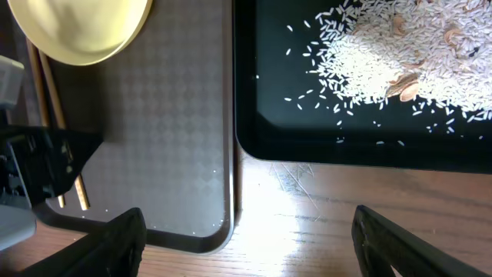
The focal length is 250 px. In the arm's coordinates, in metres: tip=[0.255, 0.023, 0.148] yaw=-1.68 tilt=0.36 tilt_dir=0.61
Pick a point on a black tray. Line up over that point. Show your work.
Black tray: pixel (282, 133)
Spot straight below the gripper: (279, 154)
Gap right in the image ≈ -0.002 m
Gap up in the image ≈ 0.014 m
Image right, in the arm's axes = (cos(yaw), sin(yaw)) = (cos(-1.68), sin(-1.68)) = (-0.109, -0.994)
Image up, in the arm's axes = (-sin(yaw), cos(yaw)) = (0.994, -0.109)
Move = gap right × image right + gap up × image up = -0.002 × (-0.109, -0.994) + 0.014 × (0.994, -0.109) = (0.014, 0.000) m
Target = tip + move = (0.255, 0.023) + (0.014, 0.000) = (0.269, 0.023) m
Distance to move = √(0.014² + 0.000²) = 0.014 m
Lined up to begin with (within 0.02 m)? 0.014 < 0.02, so yes
